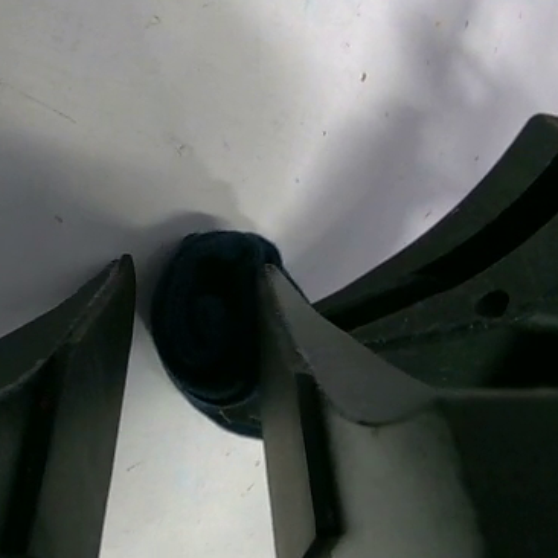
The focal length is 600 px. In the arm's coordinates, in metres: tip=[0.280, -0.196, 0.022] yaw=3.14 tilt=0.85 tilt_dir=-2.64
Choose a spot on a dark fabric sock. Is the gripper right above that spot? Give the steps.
Dark fabric sock: pixel (206, 295)
Spot straight below the gripper: (157, 252)
Error right in the picture ≈ 0.008 m
Error up in the picture ≈ -0.012 m
Picture right, in the arm's axes = (cos(yaw), sin(yaw)) = (cos(3.14), sin(3.14)) = (-1.000, 0.002)
Picture up, in the arm's axes = (-sin(yaw), cos(yaw)) = (-0.002, -1.000)
Move = error right × picture right + error up × picture up = 0.008 × (-1.000, 0.002) + (-0.012) × (-0.002, -1.000) = (-0.008, 0.012) m
Target = tip + move = (0.280, -0.196) + (-0.008, 0.012) = (0.272, -0.184) m
Length of the move = √((-0.008)² + 0.012²) = 0.014 m
Lined up (within 0.02 m)? 0.014 < 0.02, so yes
